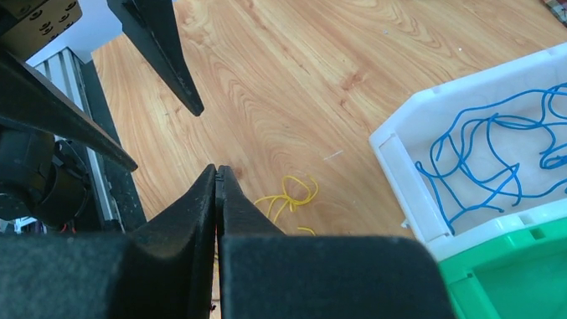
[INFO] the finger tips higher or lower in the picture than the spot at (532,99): lower
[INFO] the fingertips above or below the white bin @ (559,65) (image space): below
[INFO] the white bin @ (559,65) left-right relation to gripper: right
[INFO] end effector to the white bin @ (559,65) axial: 13.9 cm
